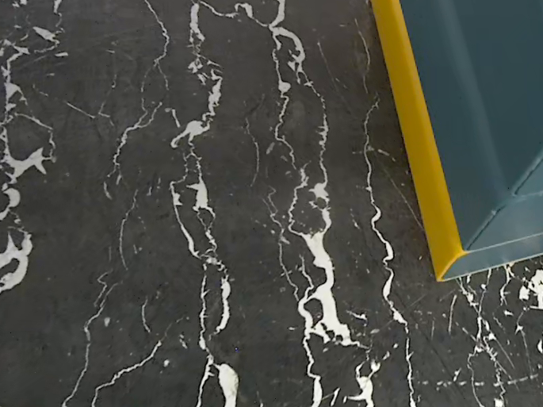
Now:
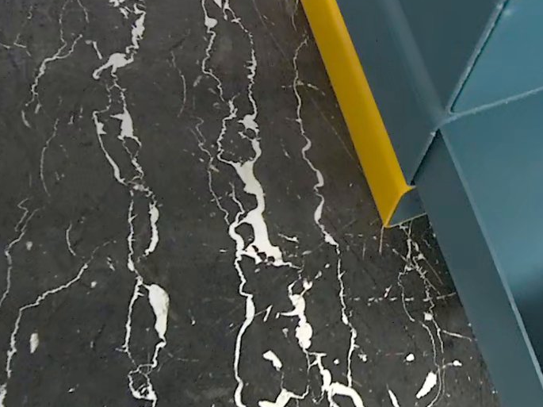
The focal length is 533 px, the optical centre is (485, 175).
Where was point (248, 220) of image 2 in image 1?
[317, 295]
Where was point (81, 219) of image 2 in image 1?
[156, 294]
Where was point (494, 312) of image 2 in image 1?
moved
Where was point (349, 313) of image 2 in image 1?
[418, 398]
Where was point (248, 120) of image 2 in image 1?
[319, 189]
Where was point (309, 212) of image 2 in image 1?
[378, 287]
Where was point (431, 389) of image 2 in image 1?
out of view
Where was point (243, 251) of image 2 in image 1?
[312, 329]
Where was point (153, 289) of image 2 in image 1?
[223, 369]
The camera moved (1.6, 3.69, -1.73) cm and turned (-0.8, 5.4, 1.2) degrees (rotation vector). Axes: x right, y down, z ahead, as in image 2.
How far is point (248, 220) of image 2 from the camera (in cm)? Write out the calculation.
In image 1: (317, 295)
Lens distortion: small, but non-square pixels can throw off triangulation
Depth: about 30.7 cm
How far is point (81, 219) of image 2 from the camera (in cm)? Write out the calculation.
In image 1: (156, 294)
Lens distortion: small, but non-square pixels can throw off triangulation
Depth: about 28.2 cm
